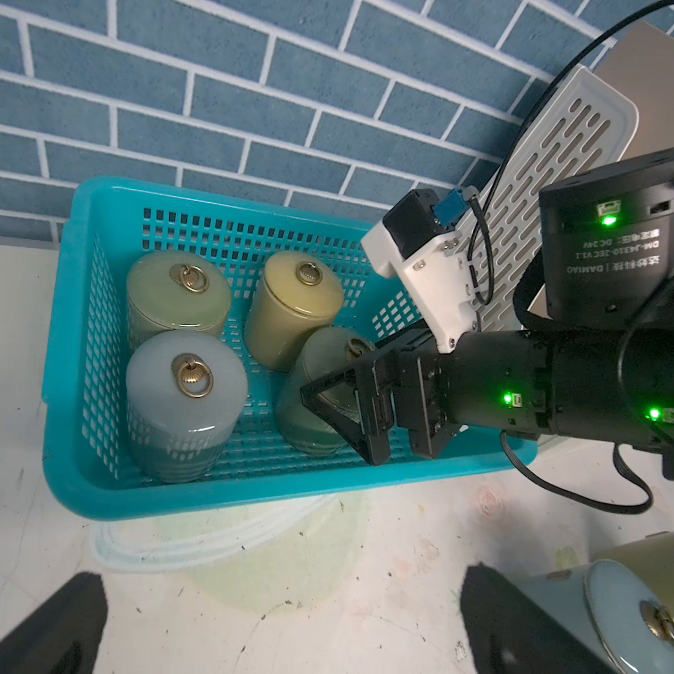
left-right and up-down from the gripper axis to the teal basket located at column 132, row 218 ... 132 mm left and 43 mm up
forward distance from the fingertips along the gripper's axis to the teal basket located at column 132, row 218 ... 284 mm
